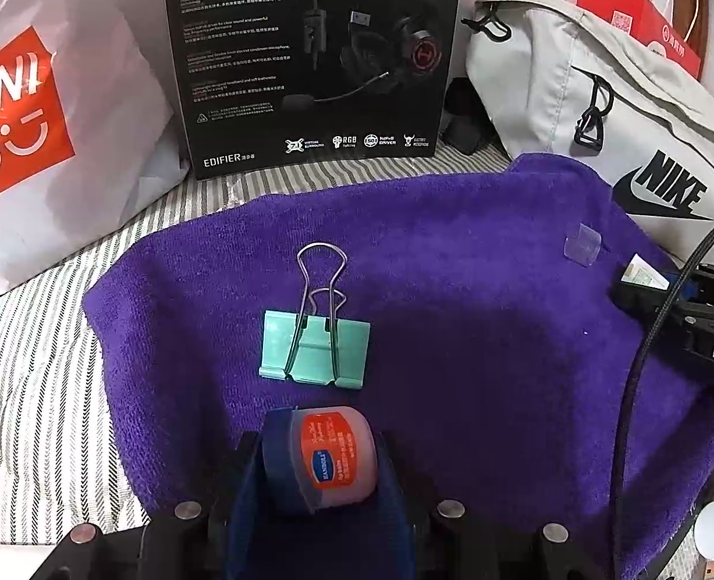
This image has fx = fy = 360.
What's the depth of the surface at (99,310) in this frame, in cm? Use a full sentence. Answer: Measured from the camera, the surface at (99,310) is 12.5 cm away.
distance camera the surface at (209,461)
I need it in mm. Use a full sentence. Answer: The surface at (209,461) appears at a camera distance of 103 mm.
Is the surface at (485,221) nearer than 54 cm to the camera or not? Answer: yes
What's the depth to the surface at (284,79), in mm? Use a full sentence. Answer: From the viewpoint of this photo, the surface at (284,79) is 224 mm away.
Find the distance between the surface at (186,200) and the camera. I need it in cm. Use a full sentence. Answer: In camera coordinates, the surface at (186,200) has a depth of 23.8 cm.
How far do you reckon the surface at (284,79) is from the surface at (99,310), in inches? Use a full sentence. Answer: The estimated distance from the surface at (99,310) to the surface at (284,79) is 7.8 in.
